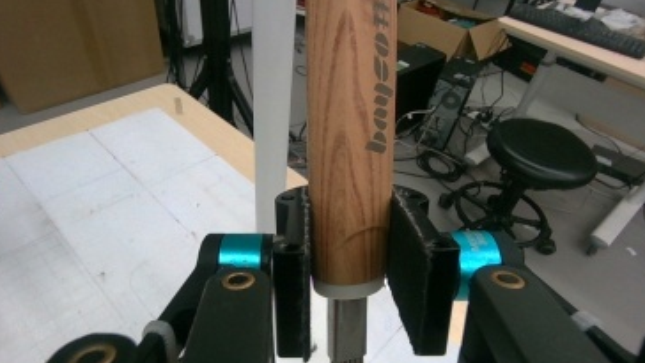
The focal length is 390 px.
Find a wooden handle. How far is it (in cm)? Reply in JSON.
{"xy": [351, 23], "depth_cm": 8.7}
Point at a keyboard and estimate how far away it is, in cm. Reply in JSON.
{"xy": [590, 32], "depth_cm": 131.0}
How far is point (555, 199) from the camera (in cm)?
170.0
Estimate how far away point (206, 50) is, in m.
1.49
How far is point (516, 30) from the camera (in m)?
1.36
